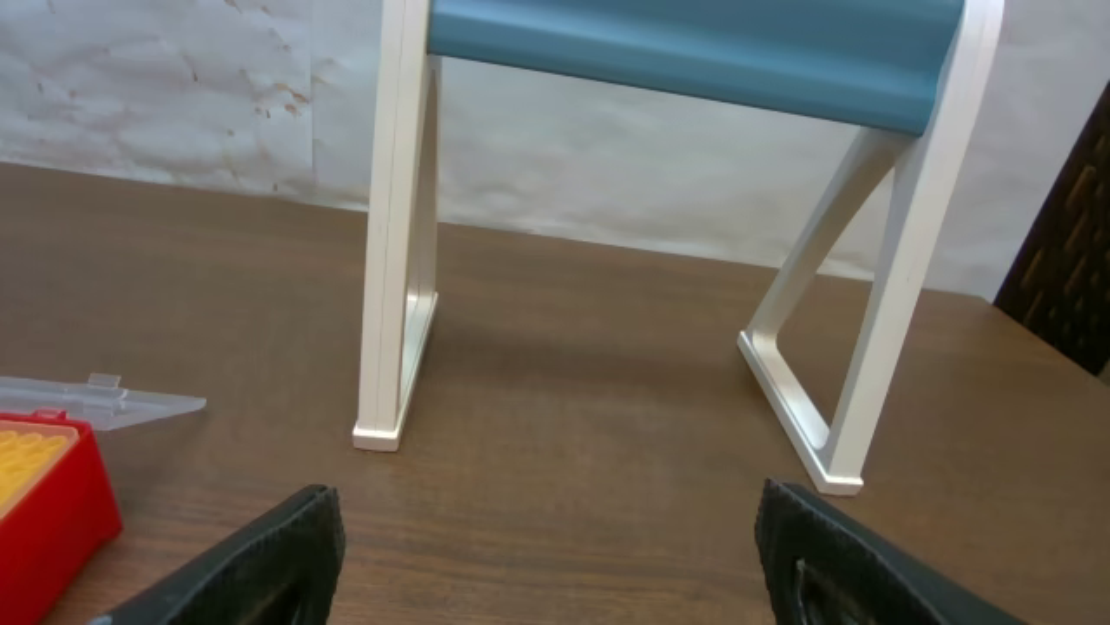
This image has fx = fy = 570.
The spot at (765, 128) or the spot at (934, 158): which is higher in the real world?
The spot at (934, 158).

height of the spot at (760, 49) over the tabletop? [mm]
About 236 millimetres.

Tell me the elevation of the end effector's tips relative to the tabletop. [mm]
About 174 millimetres.

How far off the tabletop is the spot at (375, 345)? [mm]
About 63 millimetres.

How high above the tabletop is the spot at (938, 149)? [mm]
About 206 millimetres.

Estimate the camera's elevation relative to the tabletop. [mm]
About 253 millimetres.

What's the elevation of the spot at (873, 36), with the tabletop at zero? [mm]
About 250 millimetres.

